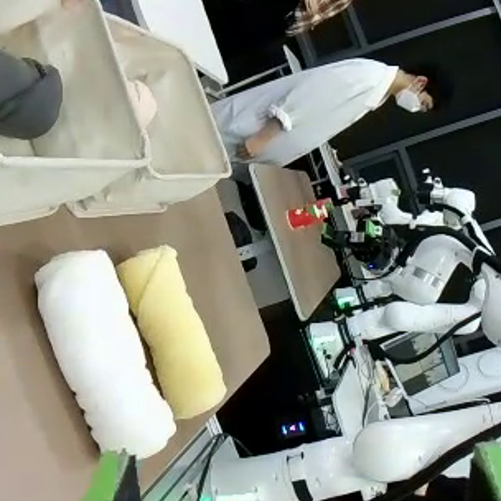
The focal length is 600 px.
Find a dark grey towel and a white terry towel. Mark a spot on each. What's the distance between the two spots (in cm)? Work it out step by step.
Dark grey towel: pixel (18, 93), depth ≈ 49.2 cm
White terry towel: pixel (84, 307), depth ≈ 53.3 cm
Offset in the image plane ≈ 20.8 cm
Depth offset = 53.3 - 49.2 = 4.1 cm
Distance = √(offset in the image plane² + depth offset²) = √(20.8² + 4.1²) = 21.2 cm
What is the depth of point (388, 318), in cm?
218.0
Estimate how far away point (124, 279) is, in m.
0.711
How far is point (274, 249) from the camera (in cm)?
223.3
